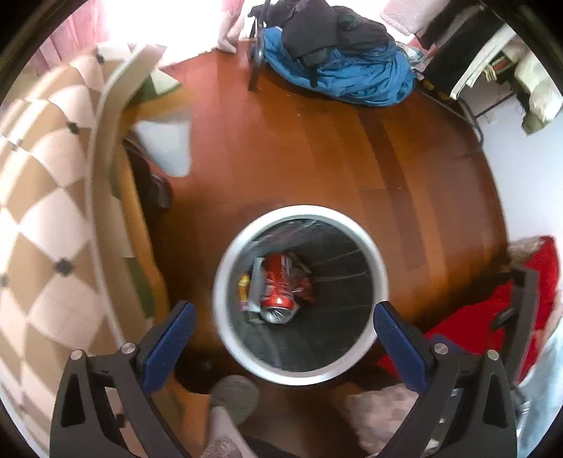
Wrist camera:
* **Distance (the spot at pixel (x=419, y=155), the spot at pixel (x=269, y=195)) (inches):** 27.2
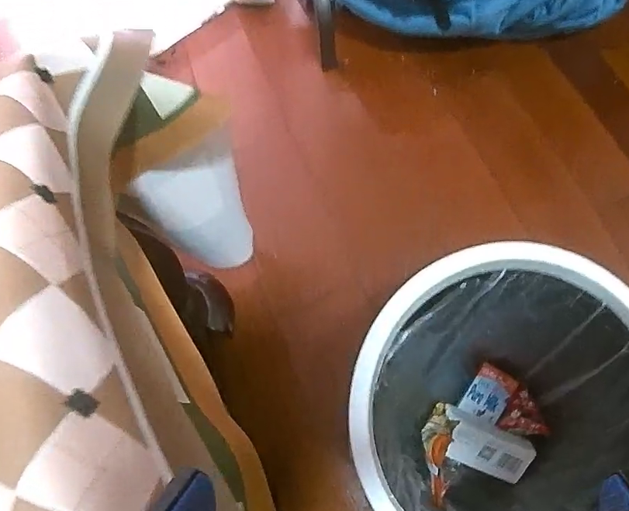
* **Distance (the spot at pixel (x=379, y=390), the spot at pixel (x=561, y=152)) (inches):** 21.5
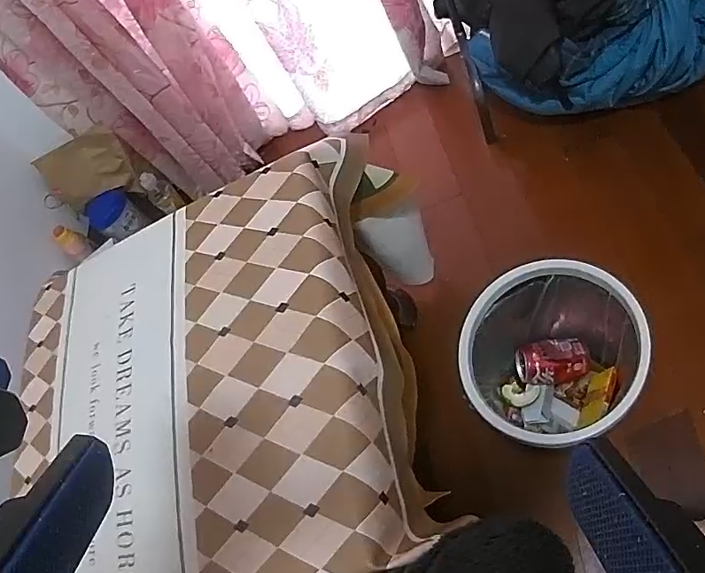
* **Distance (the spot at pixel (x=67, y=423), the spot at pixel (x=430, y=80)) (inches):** 45.3
